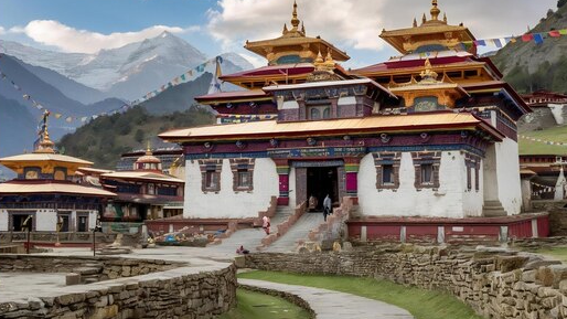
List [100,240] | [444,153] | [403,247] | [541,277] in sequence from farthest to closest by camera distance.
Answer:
[100,240]
[444,153]
[403,247]
[541,277]

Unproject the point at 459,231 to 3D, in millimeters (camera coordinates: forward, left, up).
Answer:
(33250, -7847, -3198)

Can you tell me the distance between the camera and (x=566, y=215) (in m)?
46.0

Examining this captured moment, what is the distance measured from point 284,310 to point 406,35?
109 ft

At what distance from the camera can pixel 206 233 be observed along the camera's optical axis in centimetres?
3835

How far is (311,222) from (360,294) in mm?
13887

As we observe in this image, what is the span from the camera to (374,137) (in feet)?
118

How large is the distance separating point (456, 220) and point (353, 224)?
472cm

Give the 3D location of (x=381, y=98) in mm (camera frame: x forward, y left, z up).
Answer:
(41479, -5418, 3366)

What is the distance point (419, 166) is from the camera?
35226 millimetres

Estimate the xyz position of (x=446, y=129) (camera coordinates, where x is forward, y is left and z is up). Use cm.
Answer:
(3409, -743, 136)

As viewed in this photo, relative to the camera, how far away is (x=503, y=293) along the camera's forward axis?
1143 centimetres

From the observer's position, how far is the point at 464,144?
3447 cm

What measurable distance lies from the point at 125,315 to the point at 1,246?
19412mm

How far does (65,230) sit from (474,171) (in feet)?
91.8

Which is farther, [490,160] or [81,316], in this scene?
[490,160]

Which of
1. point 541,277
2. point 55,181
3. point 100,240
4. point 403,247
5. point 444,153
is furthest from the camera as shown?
point 55,181

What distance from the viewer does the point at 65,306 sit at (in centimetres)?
911

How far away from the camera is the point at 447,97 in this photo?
38.9 m

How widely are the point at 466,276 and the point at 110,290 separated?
8077 millimetres

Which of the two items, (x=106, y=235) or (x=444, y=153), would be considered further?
(x=106, y=235)

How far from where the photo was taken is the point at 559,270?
27.0 ft
